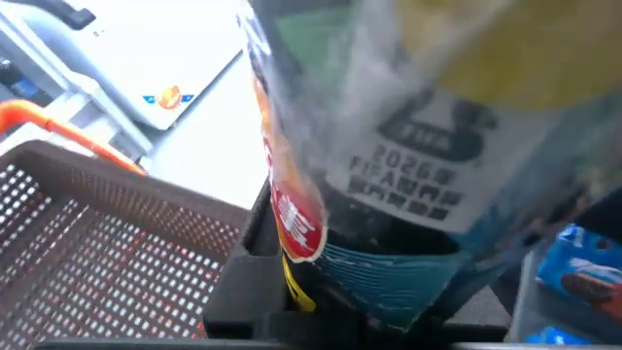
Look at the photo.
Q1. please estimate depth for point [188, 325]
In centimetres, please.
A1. Measured from the camera, point [188, 325] is 31.2cm away.

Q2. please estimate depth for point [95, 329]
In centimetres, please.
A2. Measured from the camera, point [95, 329] is 32.5cm away.

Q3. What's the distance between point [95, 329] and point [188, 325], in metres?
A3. The estimated distance from point [188, 325] to point [95, 329] is 0.103m.

